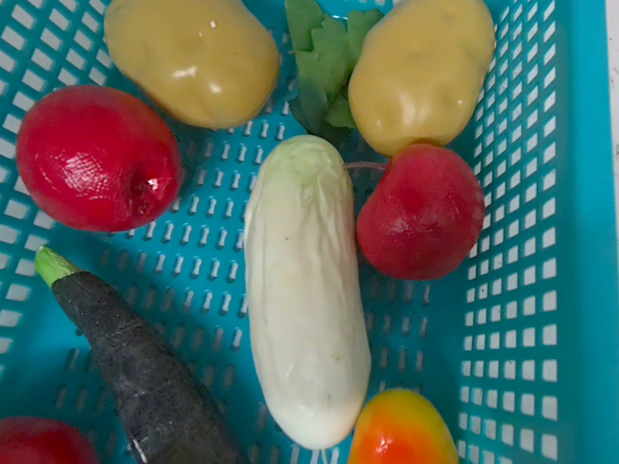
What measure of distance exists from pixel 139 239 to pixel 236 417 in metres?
0.10

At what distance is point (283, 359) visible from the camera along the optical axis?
19.0 centimetres

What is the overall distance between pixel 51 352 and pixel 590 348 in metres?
0.24

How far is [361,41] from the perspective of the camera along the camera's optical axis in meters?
0.26

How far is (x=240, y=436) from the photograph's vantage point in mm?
228

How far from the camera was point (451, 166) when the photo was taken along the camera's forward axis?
7.45 inches

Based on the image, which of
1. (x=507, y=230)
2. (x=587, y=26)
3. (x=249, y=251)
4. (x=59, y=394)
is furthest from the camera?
(x=59, y=394)

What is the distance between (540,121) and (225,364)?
0.589 feet

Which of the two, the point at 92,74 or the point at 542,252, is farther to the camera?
the point at 92,74

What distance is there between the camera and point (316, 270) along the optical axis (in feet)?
0.63

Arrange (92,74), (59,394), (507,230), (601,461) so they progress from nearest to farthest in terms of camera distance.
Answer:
(601,461)
(507,230)
(59,394)
(92,74)

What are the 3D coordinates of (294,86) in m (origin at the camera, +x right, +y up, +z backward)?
(-0.006, 0.081, -0.274)

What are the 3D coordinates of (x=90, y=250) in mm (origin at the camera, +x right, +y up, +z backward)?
(-105, -8, -263)

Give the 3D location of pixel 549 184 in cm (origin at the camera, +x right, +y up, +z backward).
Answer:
(8.9, 1.6, -15.2)

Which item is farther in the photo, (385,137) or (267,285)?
(385,137)

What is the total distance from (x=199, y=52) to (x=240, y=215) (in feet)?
0.26

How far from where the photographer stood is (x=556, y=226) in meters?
0.14

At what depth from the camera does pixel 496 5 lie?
22.9 cm

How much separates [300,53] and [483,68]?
9.6 centimetres

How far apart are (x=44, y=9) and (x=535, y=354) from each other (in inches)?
10.15

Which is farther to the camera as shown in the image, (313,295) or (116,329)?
(116,329)

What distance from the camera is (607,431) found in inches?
4.45

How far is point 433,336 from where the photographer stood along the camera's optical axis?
8.85 inches
